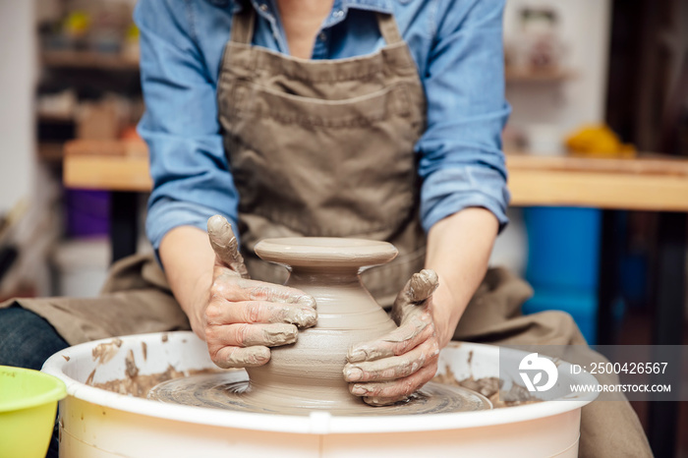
The yellow object on shelf at column 599, row 143 vs the pottery wheel at column 243, row 400: how much deeper into the scene is the first (meters)? -> 1.51
Next, the distance between the clay pot at column 333, row 325 and the pottery wheel at column 243, row 400. In meters, please. -> 0.11
Depth to the clay pot at column 333, row 325, please. In meters, please. -> 0.96
Now determine: the point at column 461, row 39 or the point at column 562, row 95, which is farther from the camera? -> point at column 562, row 95
Can you tell me whether the point at column 363, row 144 or the point at column 349, row 351 is closer to the camera? -> point at column 349, row 351
how far is it the point at column 363, row 144 to the yellow object on shelf at column 599, row 143
In meters, please. -> 1.37
